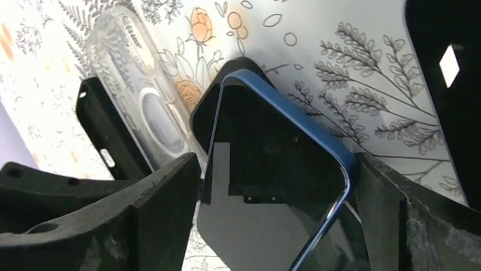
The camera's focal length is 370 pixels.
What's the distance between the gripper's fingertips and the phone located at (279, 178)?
The separation between the fingertips and the phone located at (279, 178) measures 1.3 centimeters.

